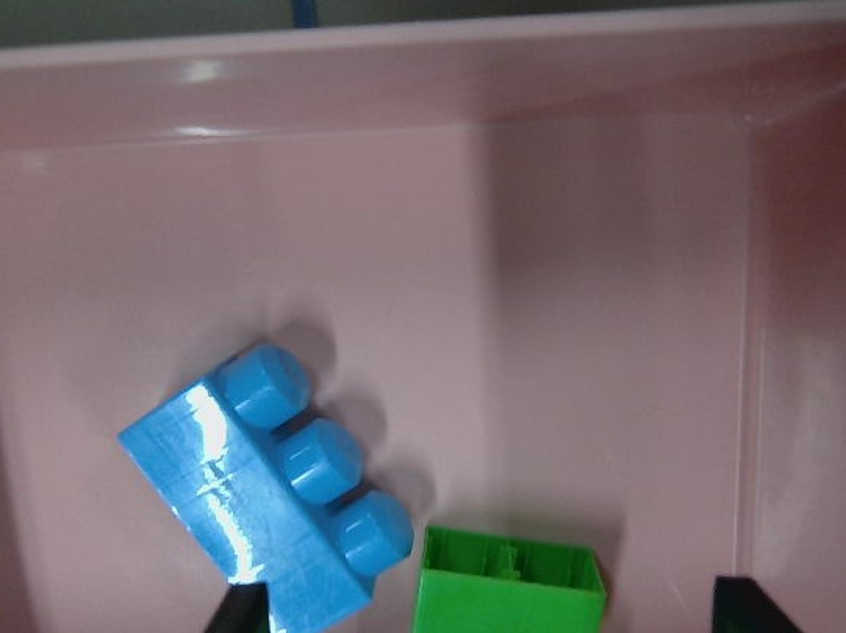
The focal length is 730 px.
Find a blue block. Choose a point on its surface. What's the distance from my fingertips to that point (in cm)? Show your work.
Where the fingertips would meet: pixel (486, 594), depth ≈ 16.0 cm
Blue block: pixel (258, 488), depth ≈ 24.3 cm
Ahead = object depth − fingertip depth = 24.3 − 16.0 = 8.3 cm
Right of the fingertips ≈ -7.0 cm
Down from the fingertips ≈ -0.6 cm
Distance = √(ahead² + right² + down²) = √(8.3² + (-7.0)² + (-0.6)²) = 10.9 cm
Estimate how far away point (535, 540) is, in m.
0.28
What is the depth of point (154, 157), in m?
0.26
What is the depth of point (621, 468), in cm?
27.0
